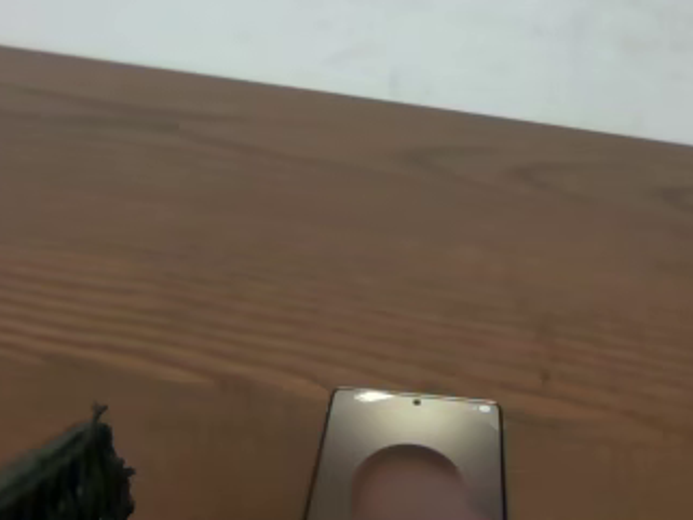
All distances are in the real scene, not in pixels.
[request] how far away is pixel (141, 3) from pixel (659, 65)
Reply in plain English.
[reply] Just about 44 centimeters.
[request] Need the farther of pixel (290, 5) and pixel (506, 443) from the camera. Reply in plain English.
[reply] Pixel (290, 5) is further away.
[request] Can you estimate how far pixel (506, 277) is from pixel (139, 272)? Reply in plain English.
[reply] Roughly 20 centimeters in a straight line.
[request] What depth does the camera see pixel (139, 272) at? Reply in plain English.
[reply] I'd estimate 40 centimeters.
